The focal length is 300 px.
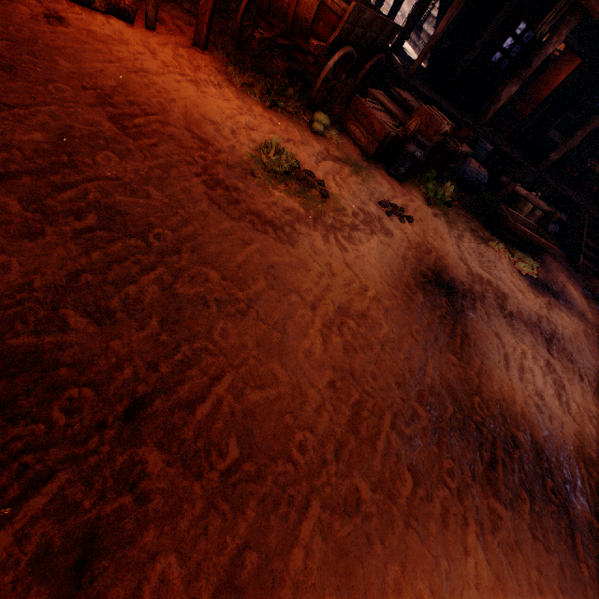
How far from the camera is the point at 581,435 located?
3805mm

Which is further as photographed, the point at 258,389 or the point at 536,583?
the point at 536,583

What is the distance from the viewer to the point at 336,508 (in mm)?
1960

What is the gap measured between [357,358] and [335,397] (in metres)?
0.48

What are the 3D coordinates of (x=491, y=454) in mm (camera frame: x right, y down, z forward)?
(1858, 1496, 2893)

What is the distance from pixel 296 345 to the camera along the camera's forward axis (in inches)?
99.1

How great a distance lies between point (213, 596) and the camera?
1462 millimetres

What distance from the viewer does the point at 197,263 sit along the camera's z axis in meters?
2.54

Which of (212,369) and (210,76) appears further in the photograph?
(210,76)

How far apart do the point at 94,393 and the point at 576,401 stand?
226 inches

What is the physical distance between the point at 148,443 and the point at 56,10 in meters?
5.17

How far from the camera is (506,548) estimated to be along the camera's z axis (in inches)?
94.0

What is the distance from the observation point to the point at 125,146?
2914mm

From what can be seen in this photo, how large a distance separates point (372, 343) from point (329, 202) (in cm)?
215

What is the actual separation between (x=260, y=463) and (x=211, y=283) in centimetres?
140

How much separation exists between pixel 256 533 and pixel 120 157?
322 centimetres

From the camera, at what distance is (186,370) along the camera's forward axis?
6.59ft

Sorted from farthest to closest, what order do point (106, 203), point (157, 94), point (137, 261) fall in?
point (157, 94), point (106, 203), point (137, 261)

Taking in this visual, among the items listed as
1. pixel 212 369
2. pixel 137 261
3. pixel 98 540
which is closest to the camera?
pixel 98 540

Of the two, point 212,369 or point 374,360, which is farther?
point 374,360

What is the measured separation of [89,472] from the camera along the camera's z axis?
4.96 ft

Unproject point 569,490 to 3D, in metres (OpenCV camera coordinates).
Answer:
(2.81, 1.99, 3.12)

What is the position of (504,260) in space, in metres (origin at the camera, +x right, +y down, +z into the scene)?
(4.17, -0.79, 6.08)
